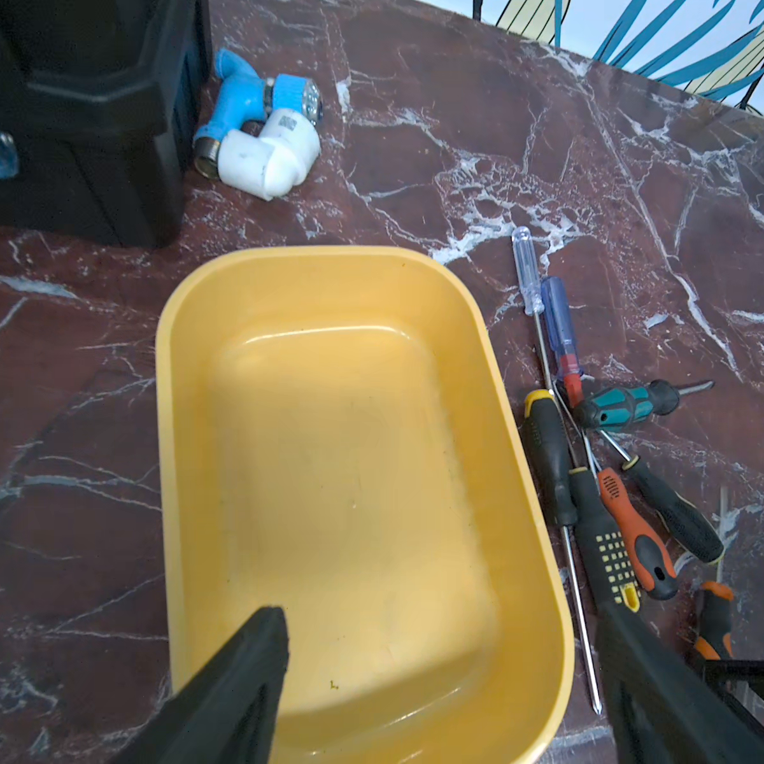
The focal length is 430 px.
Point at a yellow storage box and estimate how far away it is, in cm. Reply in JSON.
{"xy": [173, 463], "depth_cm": 17.6}
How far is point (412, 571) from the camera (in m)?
0.247
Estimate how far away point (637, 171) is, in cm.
47.2
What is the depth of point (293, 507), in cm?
23.9
